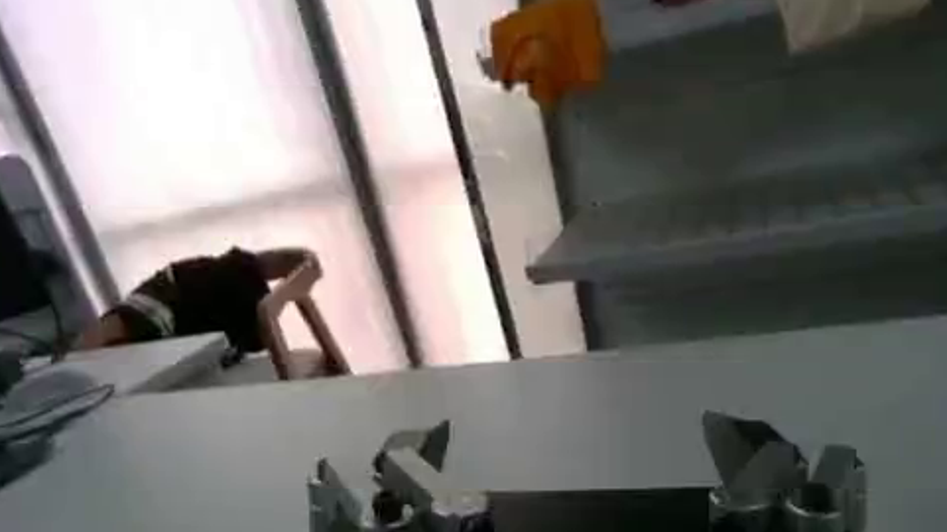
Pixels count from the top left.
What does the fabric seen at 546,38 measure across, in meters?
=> 0.181
